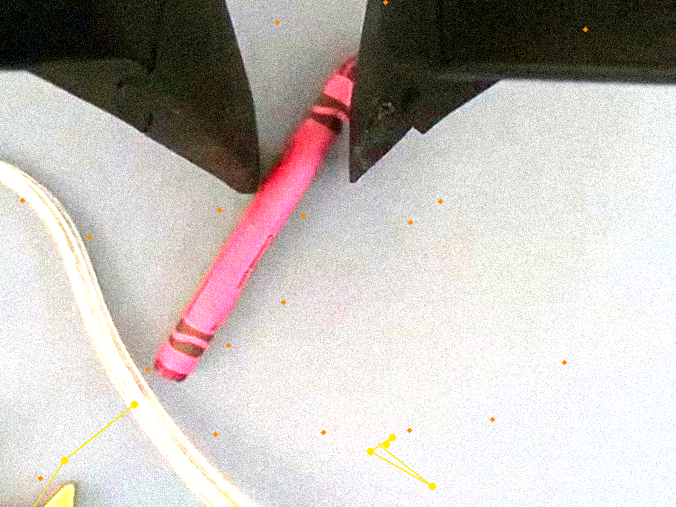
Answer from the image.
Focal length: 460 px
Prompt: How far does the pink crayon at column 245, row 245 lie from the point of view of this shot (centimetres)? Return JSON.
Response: {"estimate_cm": 10.5}

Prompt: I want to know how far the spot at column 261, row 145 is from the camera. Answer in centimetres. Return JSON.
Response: {"estimate_cm": 11.2}

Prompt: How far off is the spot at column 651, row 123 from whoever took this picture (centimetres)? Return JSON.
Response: {"estimate_cm": 10.7}

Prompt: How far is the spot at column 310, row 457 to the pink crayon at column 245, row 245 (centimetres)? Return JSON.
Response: {"estimate_cm": 5.5}

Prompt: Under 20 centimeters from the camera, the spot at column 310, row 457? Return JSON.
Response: {"estimate": true}

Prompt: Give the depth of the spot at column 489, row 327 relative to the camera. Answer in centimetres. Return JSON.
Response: {"estimate_cm": 11.1}

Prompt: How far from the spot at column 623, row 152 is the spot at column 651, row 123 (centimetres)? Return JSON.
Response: {"estimate_cm": 1.0}

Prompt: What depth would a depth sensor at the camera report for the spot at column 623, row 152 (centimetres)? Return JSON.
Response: {"estimate_cm": 10.8}

